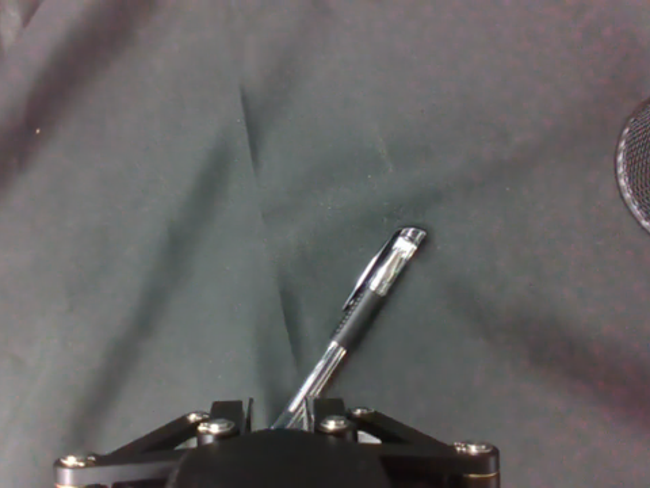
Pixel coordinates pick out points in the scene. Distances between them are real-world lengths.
Pixel (x=272, y=254) and pixel (x=576, y=72) sit about 17.1 centimeters from each other.
The image puts pixel (x=272, y=254) at a depth of 28.7 centimeters.
Judging by eye, pixel (x=619, y=466) is 27.9 centimeters from the camera.
Seen from the camera, pixel (x=576, y=72) lies at a depth of 30.5 centimeters.
Looking through the camera, pixel (x=647, y=332) is about 28.8 centimeters away.
